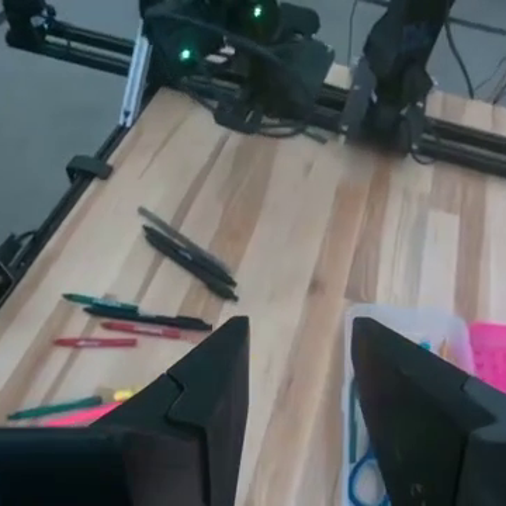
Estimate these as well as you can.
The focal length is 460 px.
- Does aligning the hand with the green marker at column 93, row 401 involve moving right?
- no
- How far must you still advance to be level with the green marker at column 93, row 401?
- about 28 centimetres
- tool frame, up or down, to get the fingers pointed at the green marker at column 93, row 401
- down
